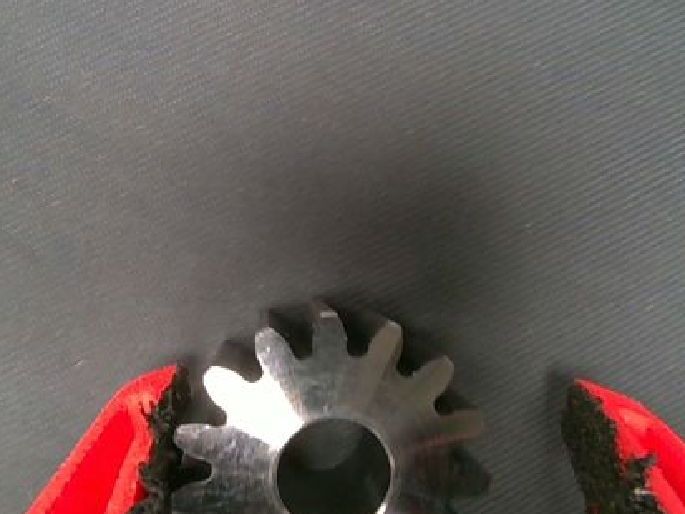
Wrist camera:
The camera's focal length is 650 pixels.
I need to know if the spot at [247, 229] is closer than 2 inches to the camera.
No
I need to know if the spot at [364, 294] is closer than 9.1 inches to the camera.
Yes
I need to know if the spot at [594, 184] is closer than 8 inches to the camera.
Yes
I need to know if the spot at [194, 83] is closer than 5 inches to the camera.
Yes
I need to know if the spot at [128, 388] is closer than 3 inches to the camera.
No
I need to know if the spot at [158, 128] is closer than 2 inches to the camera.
No
